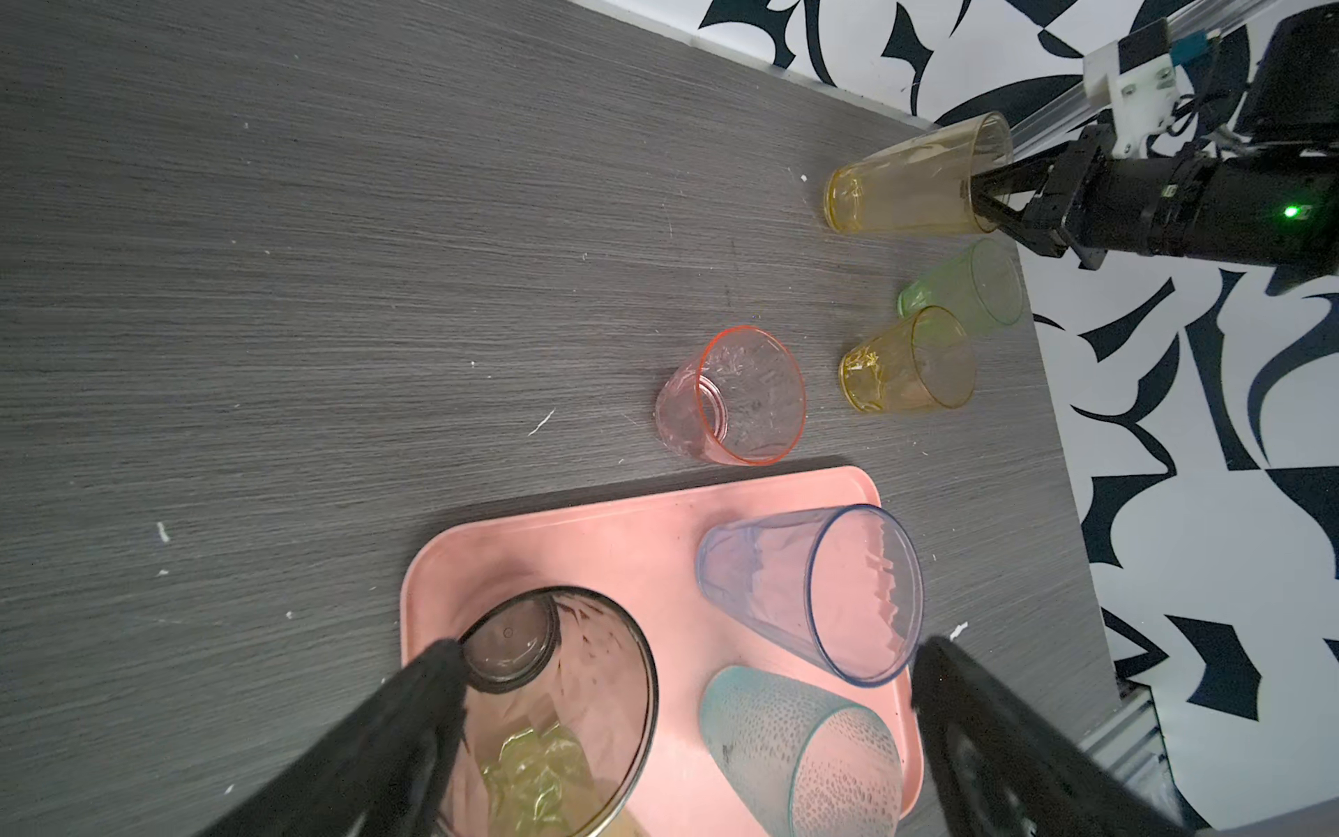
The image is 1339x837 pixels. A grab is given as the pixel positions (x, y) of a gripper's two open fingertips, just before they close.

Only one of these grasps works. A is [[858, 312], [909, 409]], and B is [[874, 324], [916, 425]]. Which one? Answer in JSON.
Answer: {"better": "B", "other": "finger_hits_object"}

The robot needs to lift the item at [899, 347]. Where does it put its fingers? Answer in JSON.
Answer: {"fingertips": [[876, 331], [930, 419]]}

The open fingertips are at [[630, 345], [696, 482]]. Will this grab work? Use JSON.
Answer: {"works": false, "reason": "slips"}

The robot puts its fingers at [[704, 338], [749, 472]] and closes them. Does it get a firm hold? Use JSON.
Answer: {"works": true}

